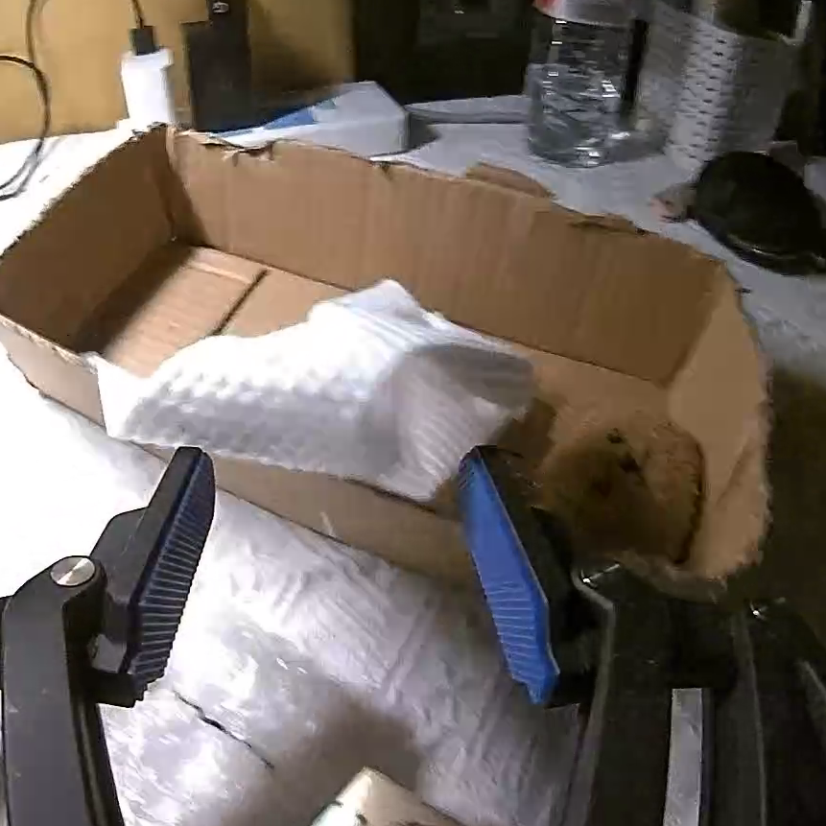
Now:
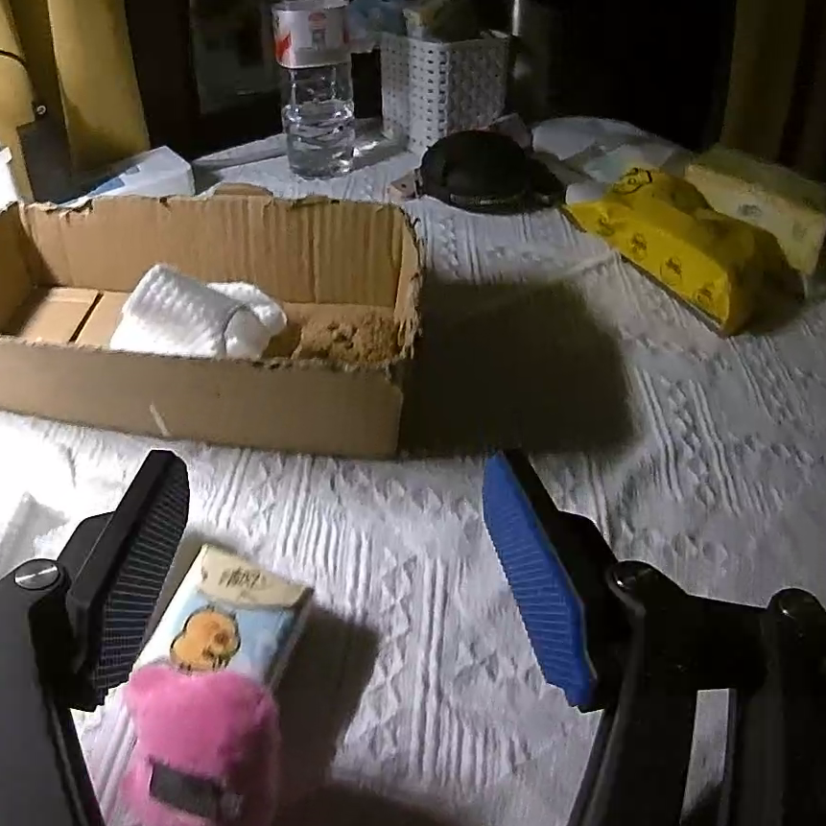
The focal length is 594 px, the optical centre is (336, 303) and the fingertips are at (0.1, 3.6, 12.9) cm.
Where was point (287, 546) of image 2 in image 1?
[475, 749]
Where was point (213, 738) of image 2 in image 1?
out of view
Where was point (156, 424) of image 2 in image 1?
[321, 520]
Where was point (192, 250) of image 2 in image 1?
[413, 245]
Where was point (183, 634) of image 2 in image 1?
out of view
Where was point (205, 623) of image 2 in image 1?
out of view
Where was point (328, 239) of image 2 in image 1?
[617, 279]
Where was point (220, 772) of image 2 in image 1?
out of view
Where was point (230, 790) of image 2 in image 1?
out of view
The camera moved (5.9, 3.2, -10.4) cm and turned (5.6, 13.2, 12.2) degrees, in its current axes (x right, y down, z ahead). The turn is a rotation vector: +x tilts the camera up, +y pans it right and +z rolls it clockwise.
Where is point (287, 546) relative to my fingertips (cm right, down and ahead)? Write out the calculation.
Same point in image 1: (475, 749)
Lens distortion: too large to triangulate
Depth ~ 23.3 cm
Right of the camera ~ -2.0 cm
Down from the camera ~ 10.2 cm
Offset = (right, down, depth) - fingertips = (-2.0, 10.2, 23.3) - (0.1, 3.6, 12.9) = (-2.1, 6.6, 10.4) cm
Between the fingers? no
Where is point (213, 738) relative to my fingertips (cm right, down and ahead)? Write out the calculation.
Same point in image 1: out of view, so can't triangulate
Depth ~ 12.3 cm
Right of the camera ~ -3.2 cm
Down from the camera ~ 11.5 cm
Offset = (right, down, depth) - fingertips = (-3.2, 11.5, 12.3) - (0.1, 3.6, 12.9) = (-3.3, 7.9, -0.6) cm
Between the fingers? no
